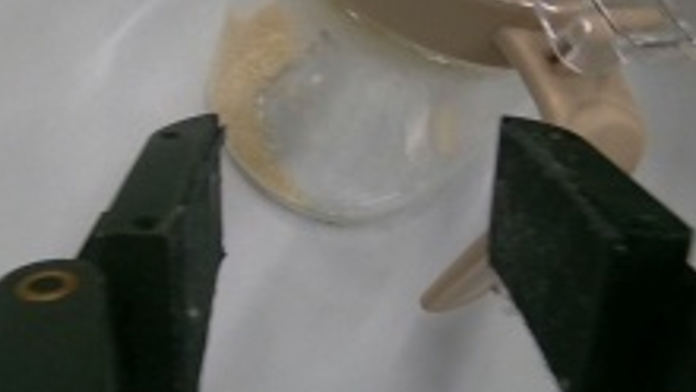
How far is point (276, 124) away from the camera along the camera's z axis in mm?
177

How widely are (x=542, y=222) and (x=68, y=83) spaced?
0.472 ft

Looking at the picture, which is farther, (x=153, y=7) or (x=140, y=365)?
(x=153, y=7)

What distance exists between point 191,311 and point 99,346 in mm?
21

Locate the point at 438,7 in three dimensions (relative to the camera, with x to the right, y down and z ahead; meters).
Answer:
(0.015, -0.033, 0.119)

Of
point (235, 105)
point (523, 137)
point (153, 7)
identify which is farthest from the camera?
point (153, 7)

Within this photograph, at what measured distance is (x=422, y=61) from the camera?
13.4cm

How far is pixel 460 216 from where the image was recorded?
8.32 inches

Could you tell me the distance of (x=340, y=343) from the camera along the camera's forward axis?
0.594ft

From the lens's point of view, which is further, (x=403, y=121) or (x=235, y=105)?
(x=235, y=105)

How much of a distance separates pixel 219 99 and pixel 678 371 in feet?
0.461

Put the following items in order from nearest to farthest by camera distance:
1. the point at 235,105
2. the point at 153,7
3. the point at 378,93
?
the point at 378,93
the point at 235,105
the point at 153,7

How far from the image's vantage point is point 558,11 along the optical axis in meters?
0.119

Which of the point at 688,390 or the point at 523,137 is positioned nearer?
the point at 688,390

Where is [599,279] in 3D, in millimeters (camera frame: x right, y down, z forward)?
(27, 9, 77)

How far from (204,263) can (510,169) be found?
0.149ft

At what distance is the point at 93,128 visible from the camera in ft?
0.598

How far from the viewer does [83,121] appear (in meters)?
0.182

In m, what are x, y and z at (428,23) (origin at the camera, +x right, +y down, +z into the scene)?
(0.014, -0.031, 0.122)

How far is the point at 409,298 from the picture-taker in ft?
0.636

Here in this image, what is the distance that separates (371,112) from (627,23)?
5.7cm

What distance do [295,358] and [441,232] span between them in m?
0.060

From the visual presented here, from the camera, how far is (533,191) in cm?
9.4
